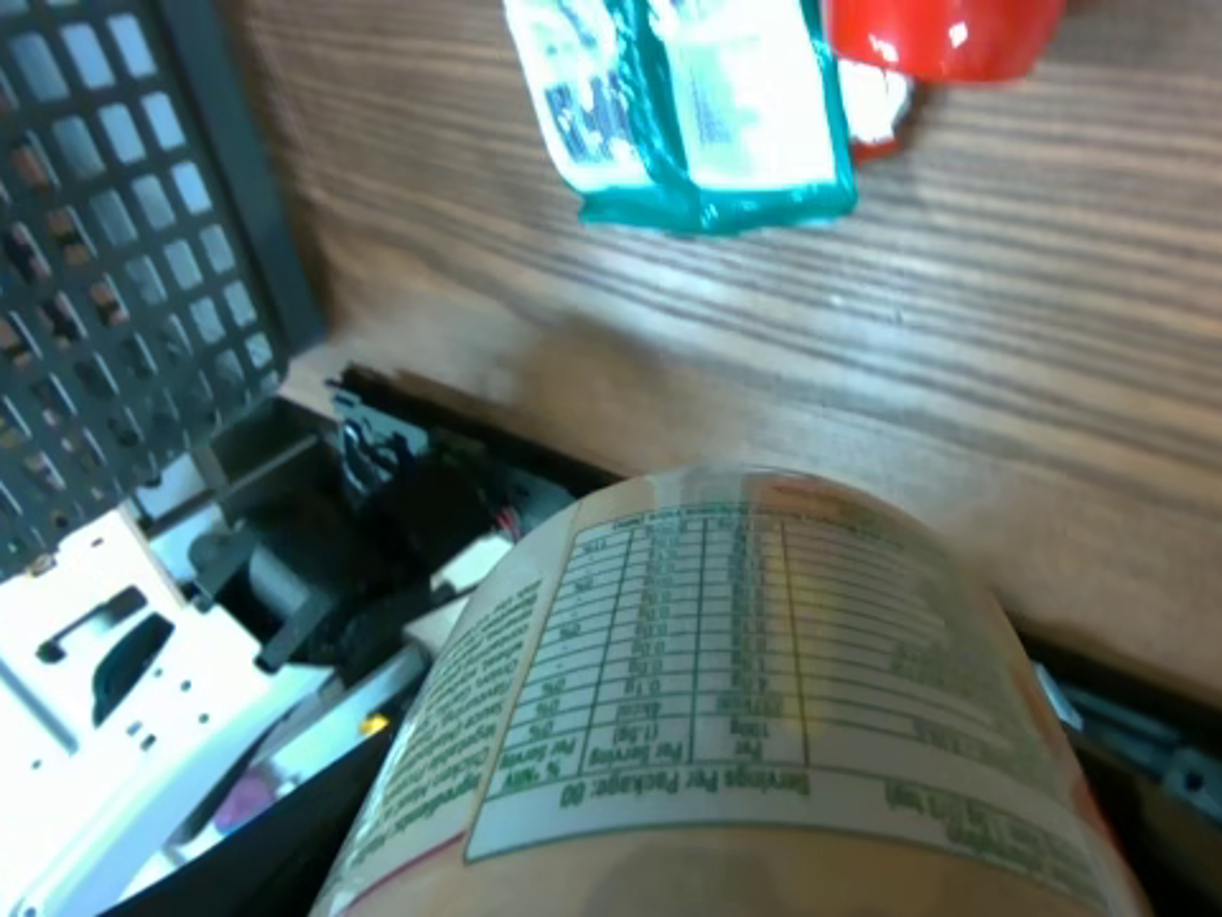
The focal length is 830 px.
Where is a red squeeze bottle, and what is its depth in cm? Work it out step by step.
Position in the image: (940, 39)
Opposite edges: (831, 40), (1047, 40)
Size in the image = 1047 - 831 = 216 px
Physical size ≈ 5.3 cm
Depth = focal length * physical size / size in the image = 830 * 5.3 / 216 = 20.4 cm
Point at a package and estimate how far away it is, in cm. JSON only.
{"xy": [686, 98], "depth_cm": 28.6}
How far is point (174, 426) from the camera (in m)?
0.49
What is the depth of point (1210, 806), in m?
0.07
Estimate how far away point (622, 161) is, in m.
0.32
